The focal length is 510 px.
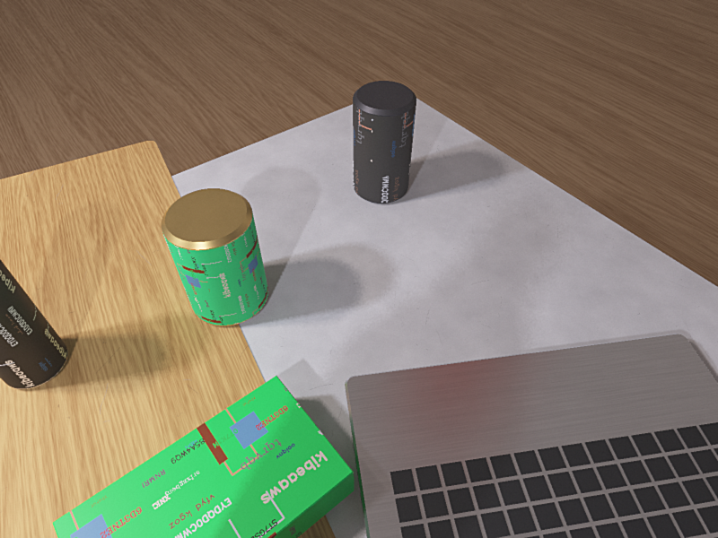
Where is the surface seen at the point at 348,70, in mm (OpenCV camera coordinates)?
(-43, -821, 2109)

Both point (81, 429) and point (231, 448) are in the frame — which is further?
point (81, 429)

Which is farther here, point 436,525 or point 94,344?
point 94,344

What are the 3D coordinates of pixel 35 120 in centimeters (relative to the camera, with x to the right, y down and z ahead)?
(-117.3, -53.8, 185.2)

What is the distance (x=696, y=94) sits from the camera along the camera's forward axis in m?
1.988

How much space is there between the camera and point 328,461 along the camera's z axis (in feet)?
1.165

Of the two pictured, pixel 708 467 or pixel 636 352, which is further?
pixel 636 352

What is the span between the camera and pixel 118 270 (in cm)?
52.5

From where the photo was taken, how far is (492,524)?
1.156 ft

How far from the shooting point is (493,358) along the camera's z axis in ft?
1.450

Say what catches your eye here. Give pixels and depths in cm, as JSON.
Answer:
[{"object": "can", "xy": [382, 140], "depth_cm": 52.7}]

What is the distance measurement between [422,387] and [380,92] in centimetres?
30.1

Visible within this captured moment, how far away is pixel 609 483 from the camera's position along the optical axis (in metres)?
0.371

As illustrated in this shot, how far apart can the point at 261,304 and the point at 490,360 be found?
215 millimetres

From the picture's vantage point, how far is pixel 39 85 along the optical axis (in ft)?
6.622

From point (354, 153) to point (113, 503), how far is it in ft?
1.305

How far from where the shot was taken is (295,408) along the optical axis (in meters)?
0.381

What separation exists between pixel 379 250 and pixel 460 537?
288 millimetres
